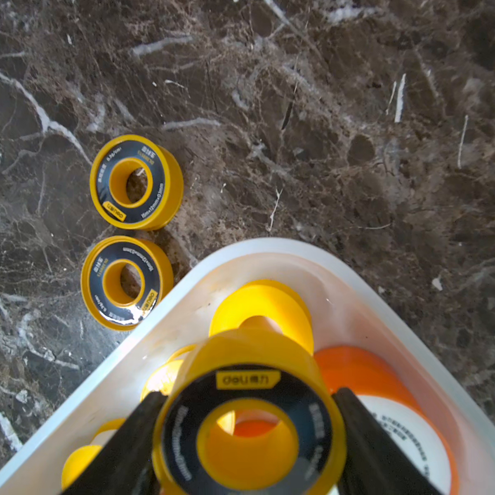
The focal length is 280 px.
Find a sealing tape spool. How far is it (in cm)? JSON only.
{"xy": [130, 153], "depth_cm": 17.1}
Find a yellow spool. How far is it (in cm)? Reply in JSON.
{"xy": [262, 298], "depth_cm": 15.1}
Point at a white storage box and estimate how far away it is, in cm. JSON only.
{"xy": [238, 265], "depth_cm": 12.4}
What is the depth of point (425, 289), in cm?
16.4
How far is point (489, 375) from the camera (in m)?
0.160
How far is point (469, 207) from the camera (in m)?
0.159
